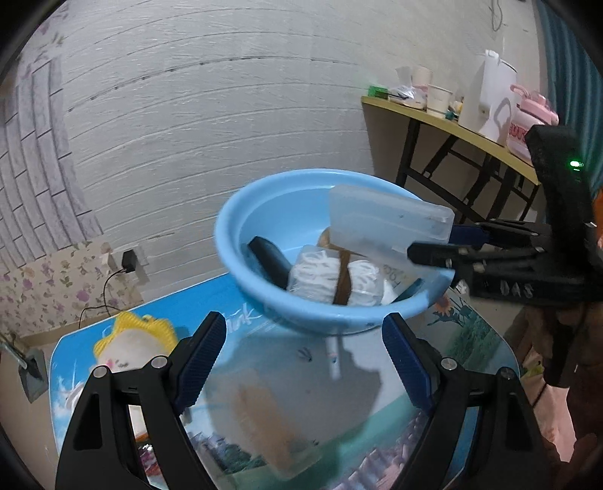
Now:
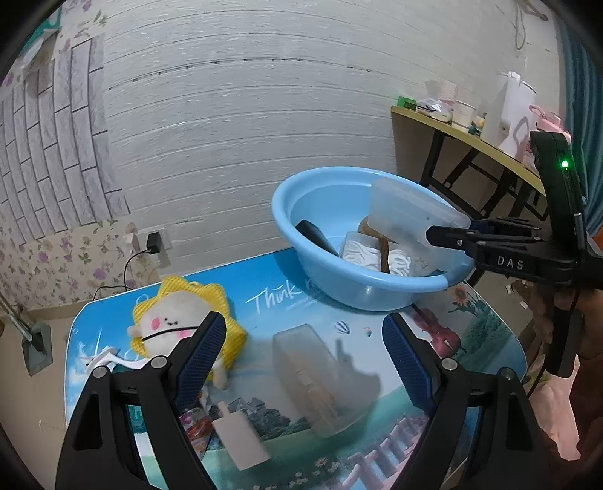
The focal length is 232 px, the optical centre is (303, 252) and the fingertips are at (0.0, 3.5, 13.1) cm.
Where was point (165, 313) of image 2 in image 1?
[116, 354]
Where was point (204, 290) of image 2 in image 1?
[154, 326]
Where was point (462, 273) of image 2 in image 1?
[445, 285]
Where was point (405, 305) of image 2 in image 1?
[373, 326]
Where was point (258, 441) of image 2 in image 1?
[222, 474]
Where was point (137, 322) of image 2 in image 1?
[97, 361]
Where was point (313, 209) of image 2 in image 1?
[268, 222]
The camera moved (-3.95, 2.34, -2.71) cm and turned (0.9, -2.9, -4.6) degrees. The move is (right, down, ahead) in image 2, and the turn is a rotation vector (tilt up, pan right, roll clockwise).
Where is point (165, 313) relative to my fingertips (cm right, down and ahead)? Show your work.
Match in image 1: (116, 354)
Lens distortion: too large to triangulate
Depth: about 16.6 cm
Right of the camera: about -11.7 cm
Down from the camera: about 5.2 cm
Offset = (right, down, depth) - fingertips = (-11.7, 5.2, 16.6) - (0.0, 3.5, 13.1) = (-11.7, 1.7, 3.5) cm
Would closing now pinch that exact spot? no
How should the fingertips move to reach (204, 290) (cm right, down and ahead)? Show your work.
Match in image 1: (154, 326)
Lens distortion: too large to triangulate
Depth: about 20.6 cm
Right of the camera: about -9.5 cm
Down from the camera: about 3.7 cm
Offset = (right, down, depth) - fingertips = (-9.5, 3.7, 20.6) - (0.0, 3.5, 13.1) = (-9.5, 0.2, 7.5) cm
Would closing now pinch that exact spot? no
